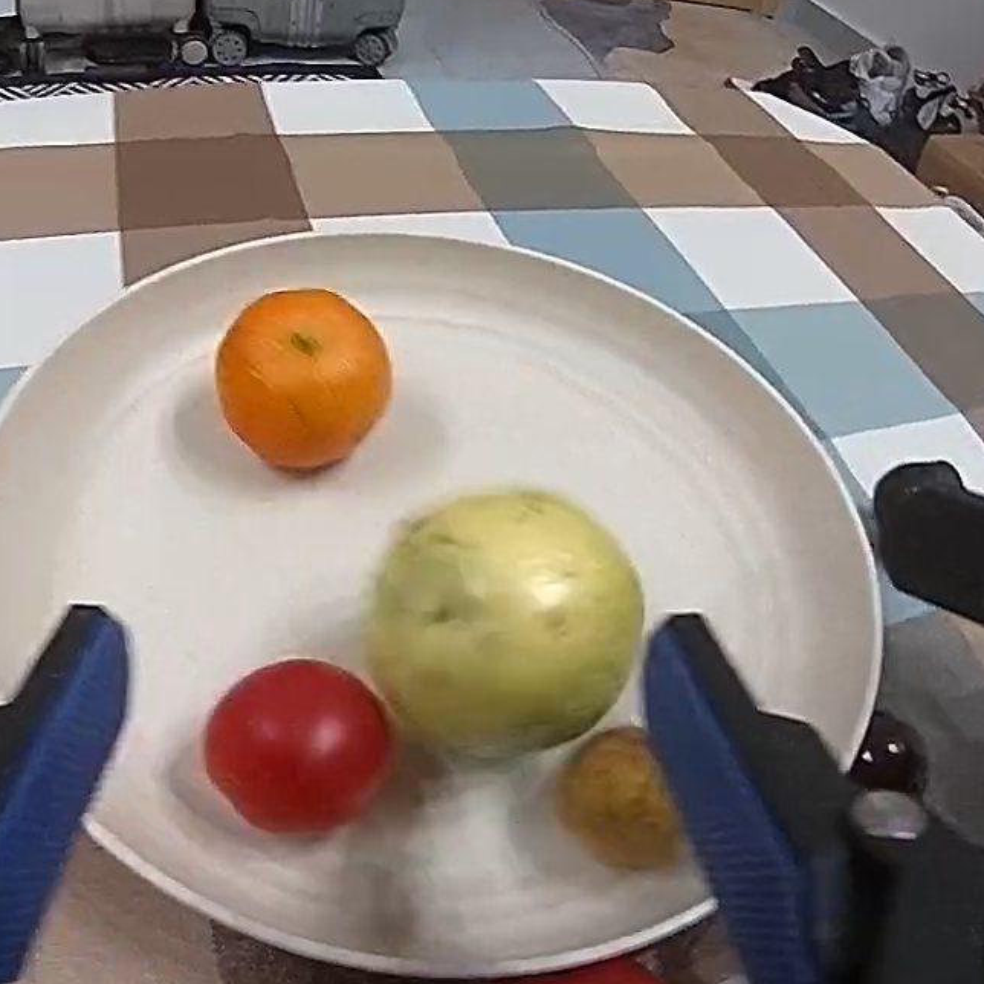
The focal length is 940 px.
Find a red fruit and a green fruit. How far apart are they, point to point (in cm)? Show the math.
Red fruit: pixel (297, 743), depth ≈ 15.1 cm
Green fruit: pixel (506, 621), depth ≈ 15.0 cm
Offset in the image plane ≈ 4.1 cm
Depth offset = 15.1 - 15.0 = 0.1 cm
Straight-line distance = √(offset in the image plane² + depth offset²) = √(4.1² + 0.1²) = 4.1 cm
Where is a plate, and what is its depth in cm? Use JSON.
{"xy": [45, 475], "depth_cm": 20.7}
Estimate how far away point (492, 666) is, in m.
0.15
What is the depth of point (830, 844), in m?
0.07
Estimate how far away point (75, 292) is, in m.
0.28
